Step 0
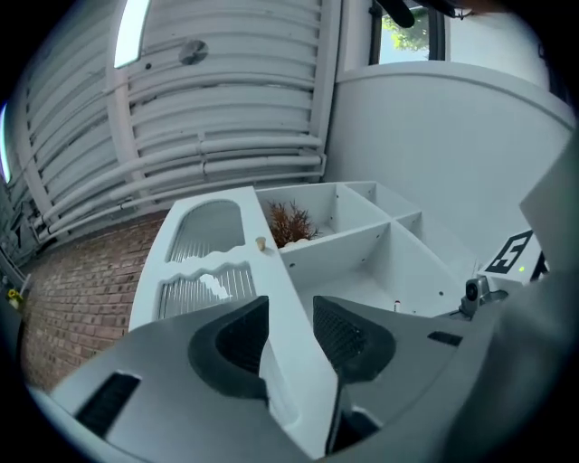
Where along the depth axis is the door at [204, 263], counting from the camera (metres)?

0.23

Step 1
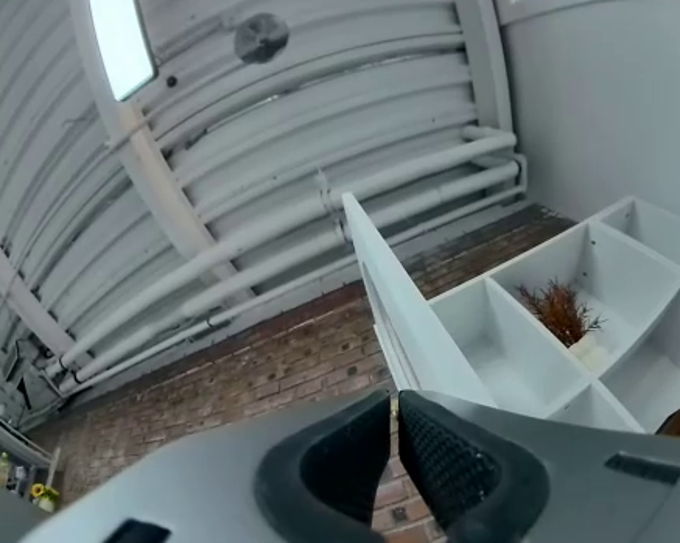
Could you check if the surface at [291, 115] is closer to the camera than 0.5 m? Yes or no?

no

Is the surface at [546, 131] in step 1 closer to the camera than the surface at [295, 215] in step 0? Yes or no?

no

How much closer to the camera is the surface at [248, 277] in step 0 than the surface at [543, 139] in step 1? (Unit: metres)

0.64

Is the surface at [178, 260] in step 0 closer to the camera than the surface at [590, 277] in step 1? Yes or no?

yes

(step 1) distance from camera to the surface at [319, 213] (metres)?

1.00

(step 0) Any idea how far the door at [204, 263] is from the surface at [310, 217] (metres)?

0.54

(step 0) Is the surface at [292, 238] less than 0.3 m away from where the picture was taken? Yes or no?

no

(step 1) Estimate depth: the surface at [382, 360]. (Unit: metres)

0.79

